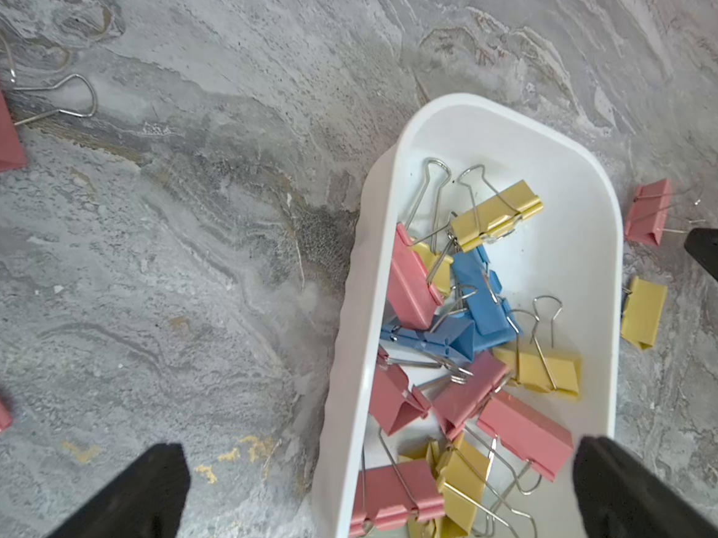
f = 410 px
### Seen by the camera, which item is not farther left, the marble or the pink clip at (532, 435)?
the pink clip

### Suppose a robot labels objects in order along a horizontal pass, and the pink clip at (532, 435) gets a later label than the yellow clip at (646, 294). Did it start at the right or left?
right

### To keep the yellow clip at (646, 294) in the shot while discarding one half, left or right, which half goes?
left

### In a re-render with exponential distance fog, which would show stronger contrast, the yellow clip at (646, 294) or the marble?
the marble

